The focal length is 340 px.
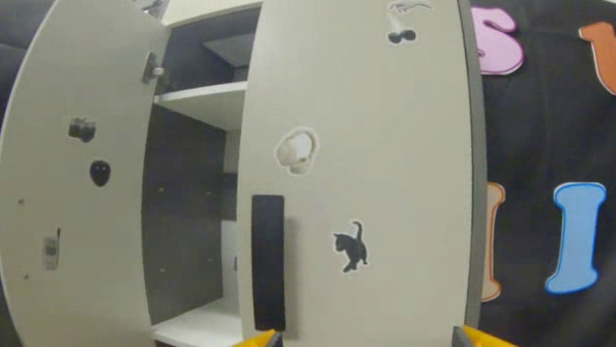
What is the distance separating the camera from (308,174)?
365mm

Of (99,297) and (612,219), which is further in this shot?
(612,219)

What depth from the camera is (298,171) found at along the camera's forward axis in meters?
0.37

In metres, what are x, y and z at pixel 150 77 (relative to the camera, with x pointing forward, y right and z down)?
(0.492, -0.269, -0.184)

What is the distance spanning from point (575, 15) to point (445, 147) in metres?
0.80

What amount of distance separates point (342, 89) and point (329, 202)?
14.6 cm

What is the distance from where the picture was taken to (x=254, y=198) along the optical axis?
0.34 metres

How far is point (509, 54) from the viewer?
2.147 feet

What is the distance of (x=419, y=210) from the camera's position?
34.2 centimetres

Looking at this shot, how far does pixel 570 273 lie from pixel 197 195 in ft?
2.91

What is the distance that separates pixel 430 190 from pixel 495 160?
0.42 metres

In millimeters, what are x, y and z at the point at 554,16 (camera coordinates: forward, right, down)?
(622, 637, -518)

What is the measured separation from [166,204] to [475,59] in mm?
557

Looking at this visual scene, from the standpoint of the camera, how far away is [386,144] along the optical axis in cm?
35.5

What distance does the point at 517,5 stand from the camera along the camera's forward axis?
2.153ft

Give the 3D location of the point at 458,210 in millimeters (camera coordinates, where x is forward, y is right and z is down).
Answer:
(332, 163, 45)

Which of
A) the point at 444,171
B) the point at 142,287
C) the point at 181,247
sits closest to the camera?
the point at 444,171

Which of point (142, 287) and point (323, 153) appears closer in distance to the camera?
point (323, 153)

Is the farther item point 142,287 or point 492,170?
point 492,170

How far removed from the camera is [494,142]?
0.65 m

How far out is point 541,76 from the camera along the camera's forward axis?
0.63 m

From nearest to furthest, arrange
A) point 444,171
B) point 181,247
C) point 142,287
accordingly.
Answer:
point 444,171, point 142,287, point 181,247

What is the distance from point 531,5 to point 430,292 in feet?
2.90
